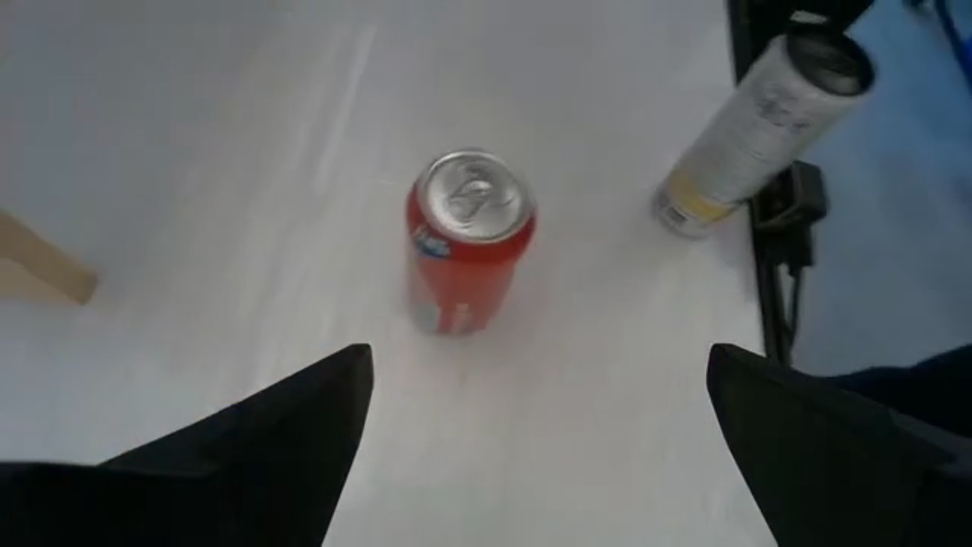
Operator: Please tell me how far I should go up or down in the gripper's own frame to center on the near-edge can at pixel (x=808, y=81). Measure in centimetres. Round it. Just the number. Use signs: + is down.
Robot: -7
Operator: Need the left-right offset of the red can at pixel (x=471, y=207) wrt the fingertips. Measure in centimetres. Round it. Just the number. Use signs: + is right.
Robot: -2
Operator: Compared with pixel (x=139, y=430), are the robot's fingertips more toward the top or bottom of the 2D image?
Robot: top
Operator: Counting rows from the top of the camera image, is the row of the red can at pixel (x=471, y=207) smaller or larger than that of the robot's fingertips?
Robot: smaller
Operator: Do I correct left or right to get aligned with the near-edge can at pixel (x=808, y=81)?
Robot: right
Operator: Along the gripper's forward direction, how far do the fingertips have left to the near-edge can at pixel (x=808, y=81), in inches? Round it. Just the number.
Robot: 7
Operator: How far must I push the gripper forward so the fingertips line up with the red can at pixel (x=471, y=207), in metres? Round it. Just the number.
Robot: 0.13
